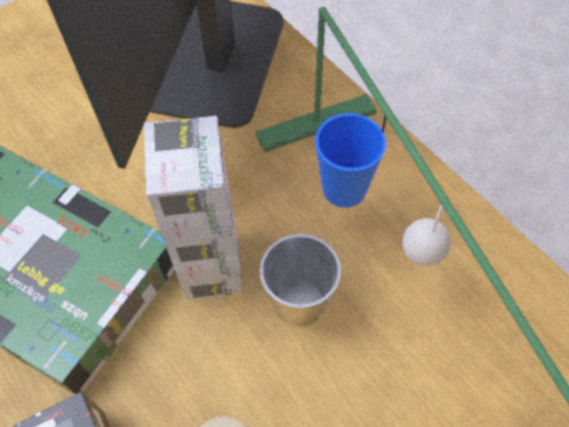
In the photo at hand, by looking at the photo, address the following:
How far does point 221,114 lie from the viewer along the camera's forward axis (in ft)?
2.741

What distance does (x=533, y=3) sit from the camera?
194.7 cm

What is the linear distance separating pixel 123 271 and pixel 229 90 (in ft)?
1.003

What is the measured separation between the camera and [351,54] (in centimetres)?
63.6

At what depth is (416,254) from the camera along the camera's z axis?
0.603 m

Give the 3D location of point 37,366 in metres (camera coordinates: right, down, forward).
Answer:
(-0.239, 0.149, 0.620)

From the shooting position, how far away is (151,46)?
0.672 m

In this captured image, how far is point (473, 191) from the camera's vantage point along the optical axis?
782mm

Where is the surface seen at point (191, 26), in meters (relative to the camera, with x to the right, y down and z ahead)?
(-0.131, -0.262, 0.916)

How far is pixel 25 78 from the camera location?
883 mm

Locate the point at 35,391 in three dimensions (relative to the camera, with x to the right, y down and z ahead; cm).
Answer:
(-25.9, 18.6, 66.3)

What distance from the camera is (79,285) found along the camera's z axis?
664 mm

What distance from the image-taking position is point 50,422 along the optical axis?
568 mm
